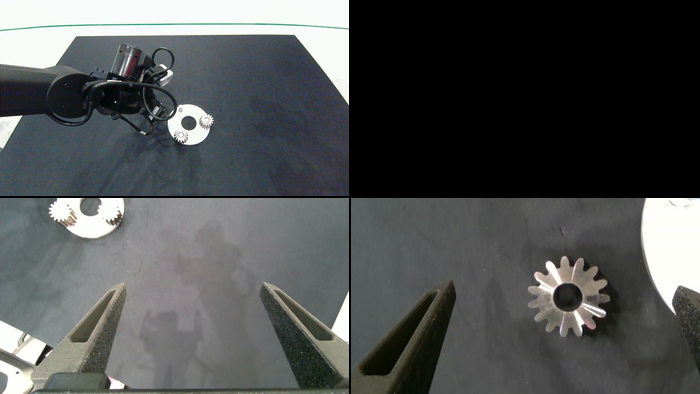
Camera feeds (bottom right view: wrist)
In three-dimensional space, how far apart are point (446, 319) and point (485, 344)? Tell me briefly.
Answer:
About 7.5 centimetres, straight-line.
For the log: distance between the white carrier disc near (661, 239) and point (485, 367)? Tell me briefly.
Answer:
approx 13.1 centimetres
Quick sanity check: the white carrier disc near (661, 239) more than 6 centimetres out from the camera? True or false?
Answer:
True.
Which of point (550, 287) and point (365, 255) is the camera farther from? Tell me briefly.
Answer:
The more distant is point (365, 255).
